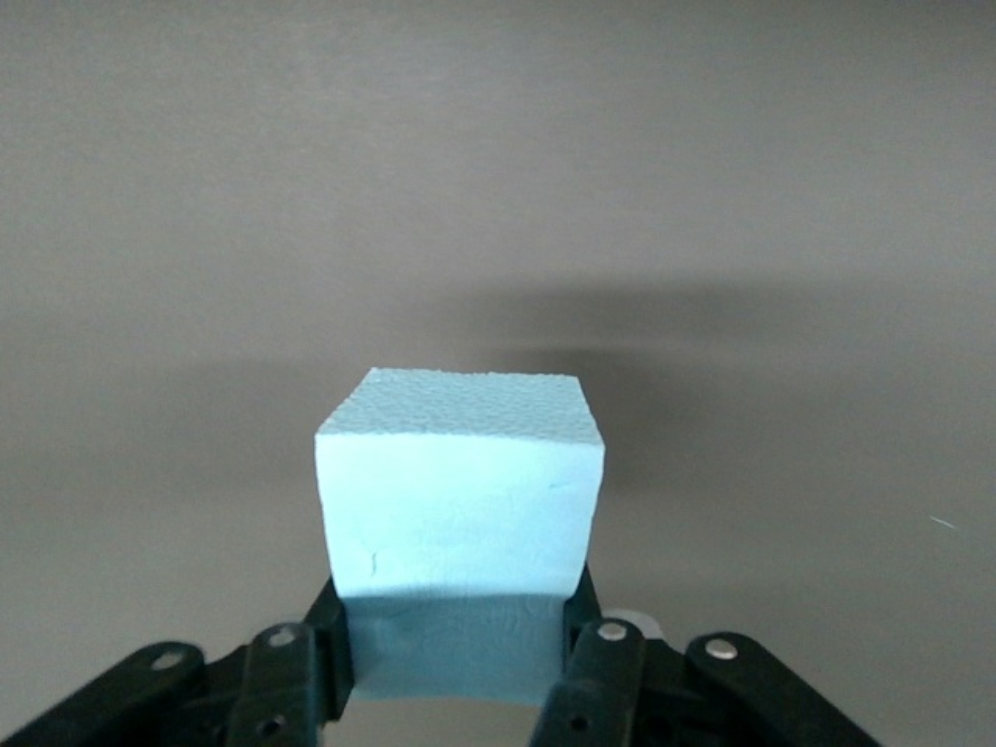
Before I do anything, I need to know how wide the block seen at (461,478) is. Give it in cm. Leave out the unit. 5.3
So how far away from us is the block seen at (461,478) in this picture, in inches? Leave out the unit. 4.7
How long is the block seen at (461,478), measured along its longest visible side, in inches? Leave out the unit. 3.0
